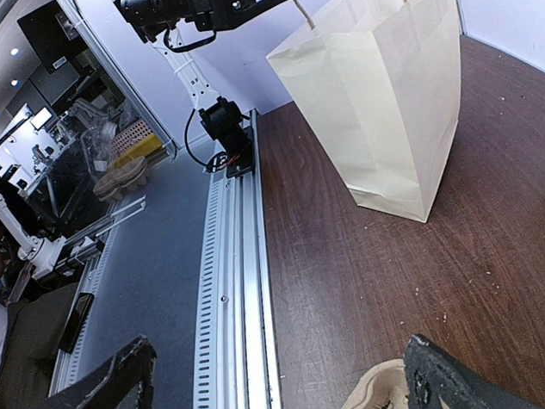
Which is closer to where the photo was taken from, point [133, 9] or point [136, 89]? Point [133, 9].
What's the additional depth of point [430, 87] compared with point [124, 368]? About 20.0cm.
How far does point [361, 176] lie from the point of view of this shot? About 35.9cm.
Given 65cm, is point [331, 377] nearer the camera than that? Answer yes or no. Yes.
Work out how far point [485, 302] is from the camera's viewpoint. About 25.1cm.
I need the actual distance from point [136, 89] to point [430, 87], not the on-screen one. About 79.6cm.
